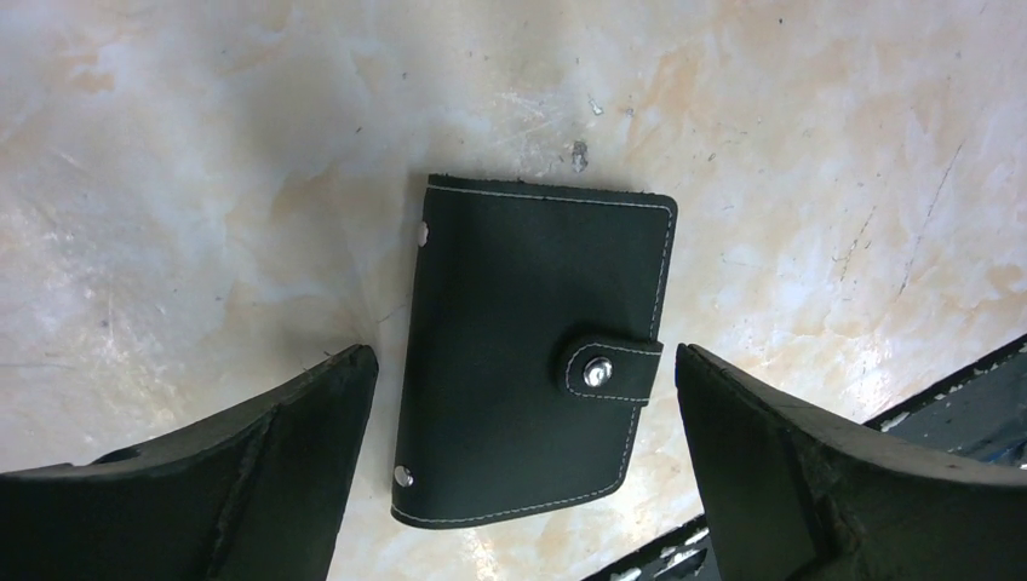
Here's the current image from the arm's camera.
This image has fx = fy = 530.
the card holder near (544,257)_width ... 3in
